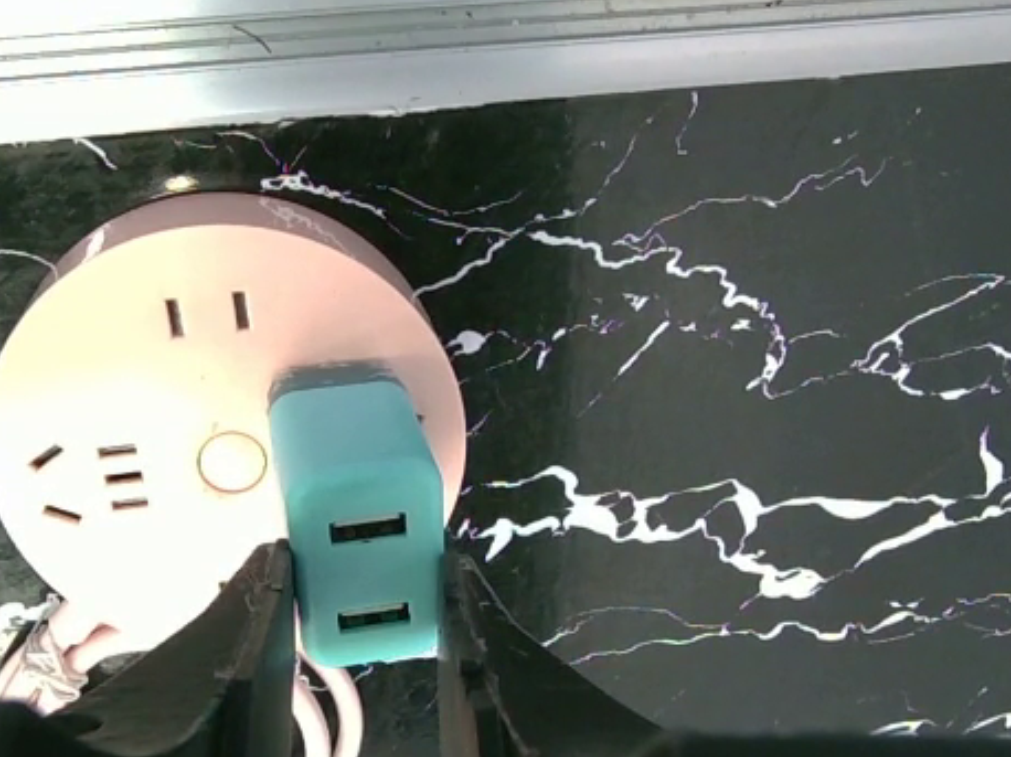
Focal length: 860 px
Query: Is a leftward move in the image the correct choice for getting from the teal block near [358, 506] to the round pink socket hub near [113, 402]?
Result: Yes
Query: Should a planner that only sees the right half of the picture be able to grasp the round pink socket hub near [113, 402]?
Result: No
